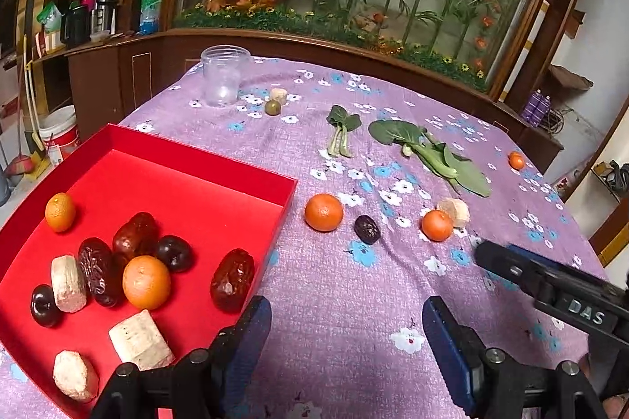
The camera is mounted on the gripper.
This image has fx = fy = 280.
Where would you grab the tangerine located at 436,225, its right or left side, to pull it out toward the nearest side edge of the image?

Right.

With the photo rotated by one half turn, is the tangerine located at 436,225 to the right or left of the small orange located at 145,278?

Left.

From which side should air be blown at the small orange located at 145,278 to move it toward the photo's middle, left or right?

Left.

